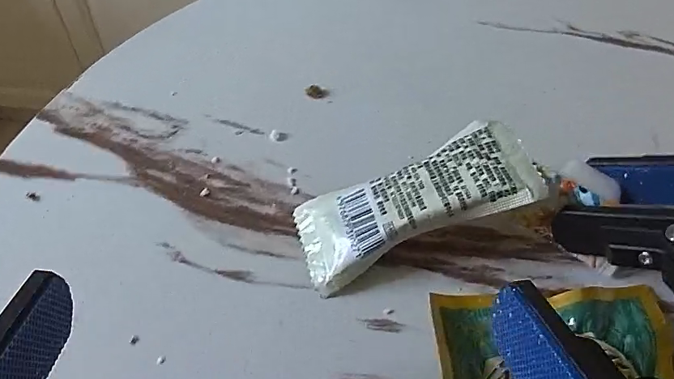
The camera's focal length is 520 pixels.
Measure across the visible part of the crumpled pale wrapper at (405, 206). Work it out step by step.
Physical span ≈ 8.6 cm
Endpoints: (302, 248), (529, 158)
Span in pixels = sqrt((529 - 302)^2 + (248 - 158)^2) = 244 px
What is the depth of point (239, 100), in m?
0.241
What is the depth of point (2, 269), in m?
0.186
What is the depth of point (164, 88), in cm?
25.0
